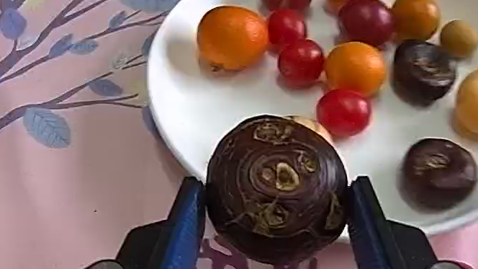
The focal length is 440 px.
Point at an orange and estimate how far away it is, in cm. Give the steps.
Pixel: (230, 33)
Edges: (197, 38), (267, 38)
Span in pixels = 267 - 197 = 70 px
Real span ~ 4.4 cm
Depth = focal length * real span / span in pixels = 440 * 4.4 / 70 = 27.7 cm
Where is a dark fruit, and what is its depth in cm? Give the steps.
Pixel: (278, 183)
Edges: (206, 185), (345, 194)
Span in pixels = sqrt((345 - 206)**2 + (194 - 185)**2) = 139 px
Real span ~ 3.6 cm
Depth = focal length * real span / span in pixels = 440 * 3.6 / 139 = 11.4 cm
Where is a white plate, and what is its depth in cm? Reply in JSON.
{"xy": [194, 104], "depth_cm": 26.3}
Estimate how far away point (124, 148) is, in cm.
25.6
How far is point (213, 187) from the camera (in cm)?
11.2
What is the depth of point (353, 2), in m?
0.290
